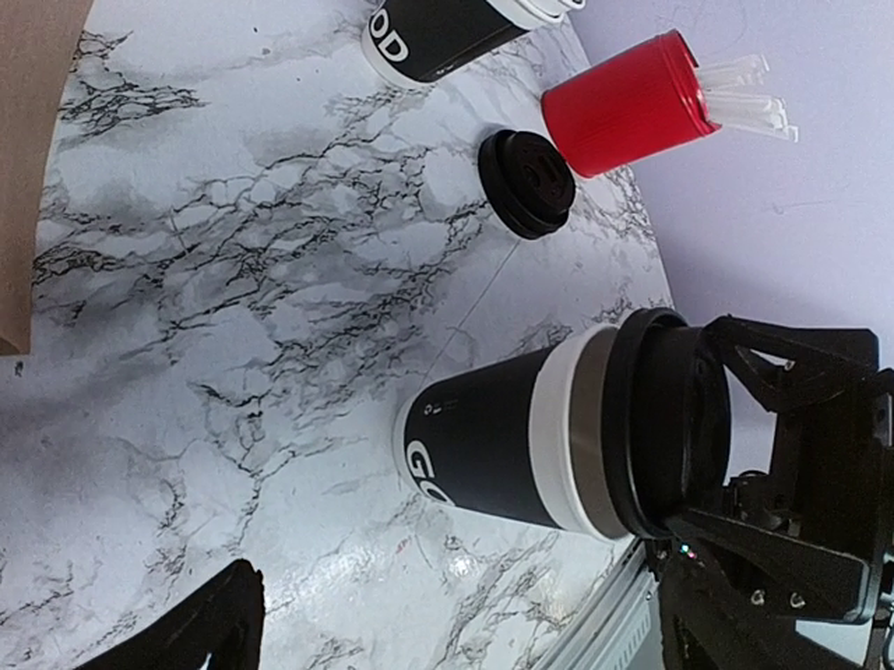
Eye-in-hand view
Which side of the image, right or left, is farther from the cup?
[A] right
[B] left
B
If the gripper needs to reach the black plastic lid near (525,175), does it go left or right from the camera's viewpoint?
[A] right
[B] left
A
If the arm jogs its gripper a bit to the right in the camera image, does that move it toward or away from the black plastic lid?
[A] toward
[B] away from
A
